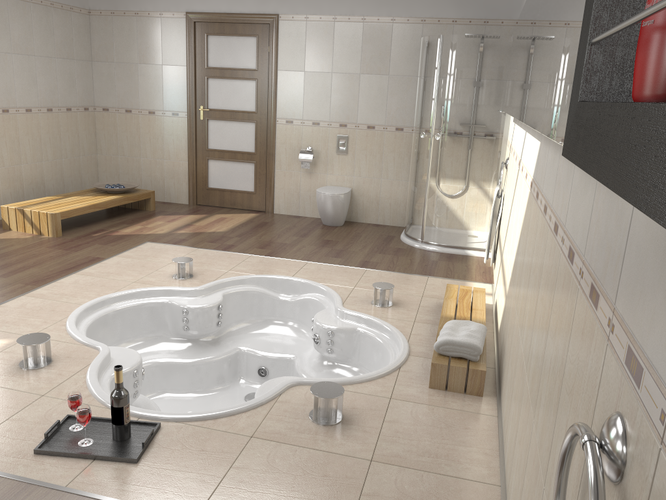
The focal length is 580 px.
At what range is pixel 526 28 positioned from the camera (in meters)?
2.75

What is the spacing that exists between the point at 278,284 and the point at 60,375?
1852 millimetres

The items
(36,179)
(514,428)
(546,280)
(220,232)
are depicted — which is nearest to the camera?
(546,280)

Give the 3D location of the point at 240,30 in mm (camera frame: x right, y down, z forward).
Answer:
(-998, -2365, 6214)

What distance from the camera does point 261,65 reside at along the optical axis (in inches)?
246

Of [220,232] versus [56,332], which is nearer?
[56,332]

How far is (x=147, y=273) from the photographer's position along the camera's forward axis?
4323mm

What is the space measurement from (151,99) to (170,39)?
0.72 meters

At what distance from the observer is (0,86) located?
5.48m

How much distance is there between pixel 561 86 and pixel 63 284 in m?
3.67

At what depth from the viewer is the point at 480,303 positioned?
365cm

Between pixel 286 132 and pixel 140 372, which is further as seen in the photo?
pixel 286 132

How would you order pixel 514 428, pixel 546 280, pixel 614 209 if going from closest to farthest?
1. pixel 614 209
2. pixel 546 280
3. pixel 514 428

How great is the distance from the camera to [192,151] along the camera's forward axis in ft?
21.9

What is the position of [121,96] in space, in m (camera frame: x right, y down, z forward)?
(-2.47, -1.79, 6.73)

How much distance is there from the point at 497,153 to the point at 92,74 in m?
4.74

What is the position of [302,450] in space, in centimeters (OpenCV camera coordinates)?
(-12, 80, 229)

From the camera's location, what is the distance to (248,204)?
6.69 meters

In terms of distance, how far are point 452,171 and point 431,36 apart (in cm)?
119

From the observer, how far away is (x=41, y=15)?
19.3 feet

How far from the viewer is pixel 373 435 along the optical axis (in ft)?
7.95

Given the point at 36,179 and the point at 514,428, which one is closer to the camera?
the point at 514,428

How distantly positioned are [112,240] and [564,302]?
4.54 metres
